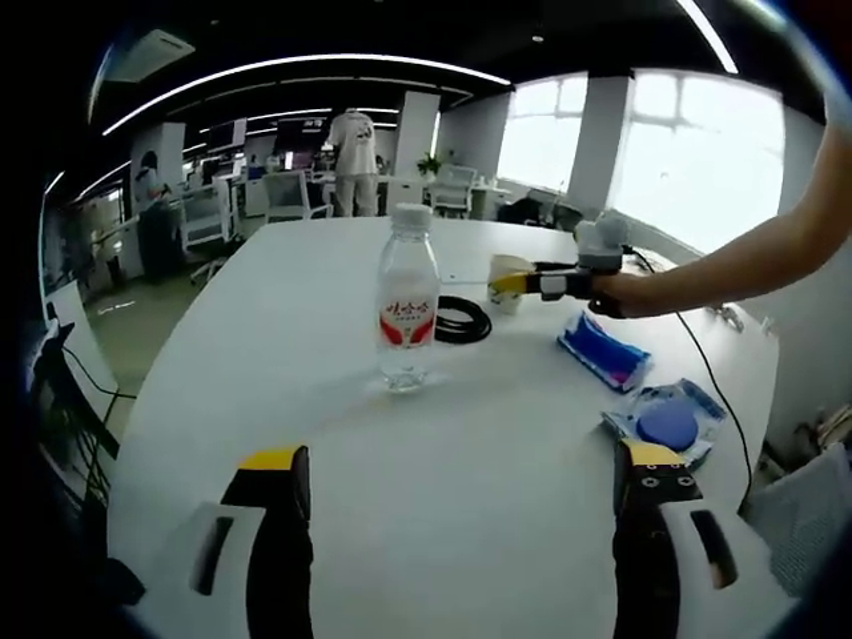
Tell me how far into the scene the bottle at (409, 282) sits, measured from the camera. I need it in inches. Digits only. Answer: 8.3
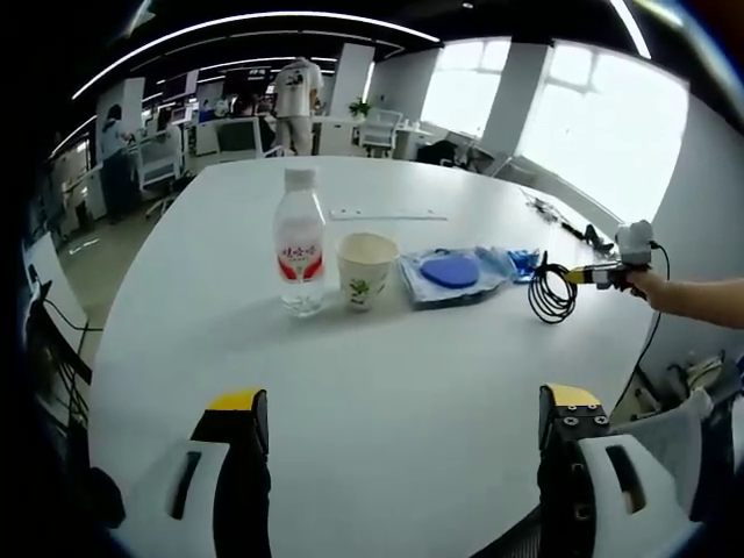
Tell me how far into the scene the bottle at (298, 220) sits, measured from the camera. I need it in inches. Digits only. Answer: 8.1
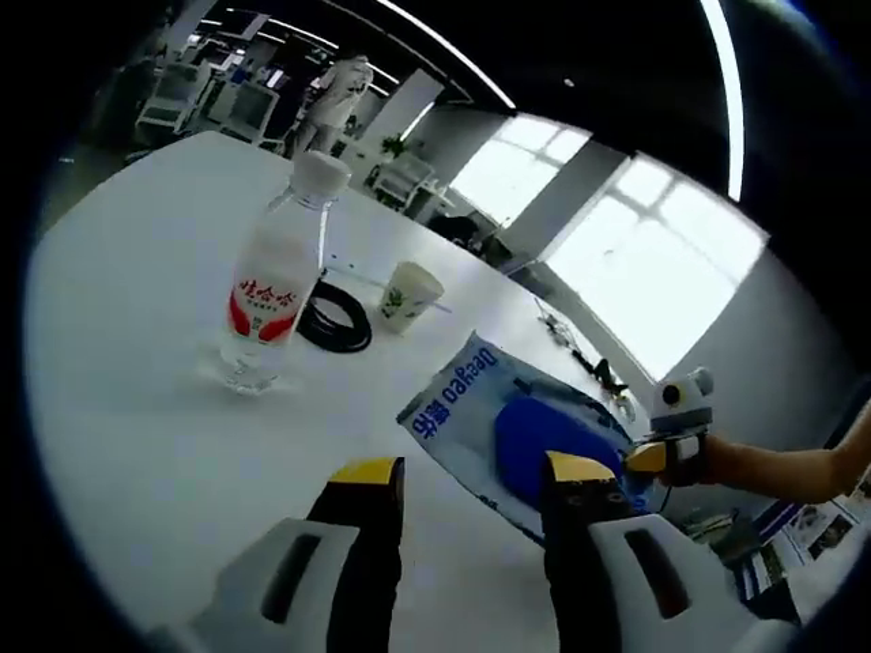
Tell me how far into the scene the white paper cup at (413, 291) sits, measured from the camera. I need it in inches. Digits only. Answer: 14.1
